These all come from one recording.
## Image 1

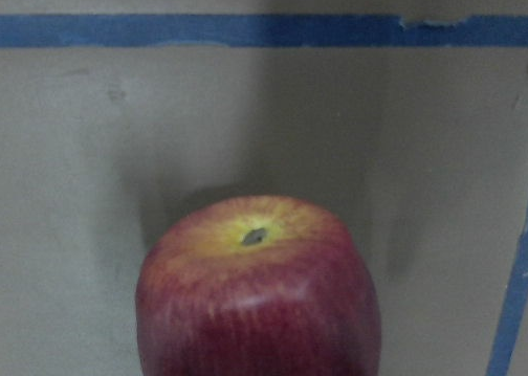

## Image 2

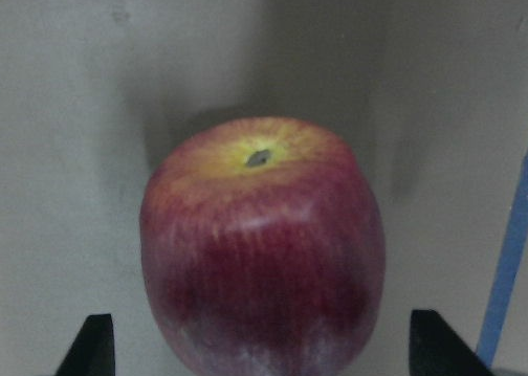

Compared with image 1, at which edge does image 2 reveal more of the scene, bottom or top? bottom
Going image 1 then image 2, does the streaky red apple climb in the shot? yes
